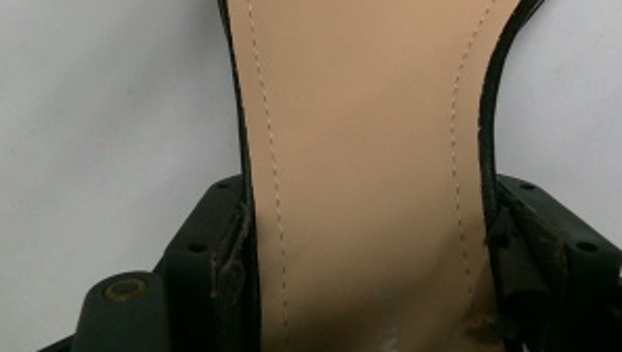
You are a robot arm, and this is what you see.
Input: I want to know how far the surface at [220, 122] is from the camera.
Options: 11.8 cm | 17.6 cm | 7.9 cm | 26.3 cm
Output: 11.8 cm
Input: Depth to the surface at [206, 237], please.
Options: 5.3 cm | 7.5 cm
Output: 7.5 cm
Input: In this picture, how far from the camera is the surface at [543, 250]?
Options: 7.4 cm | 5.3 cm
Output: 7.4 cm
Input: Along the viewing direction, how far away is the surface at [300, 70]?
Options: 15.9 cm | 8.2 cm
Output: 8.2 cm
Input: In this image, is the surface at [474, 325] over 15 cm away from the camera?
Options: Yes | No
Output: No
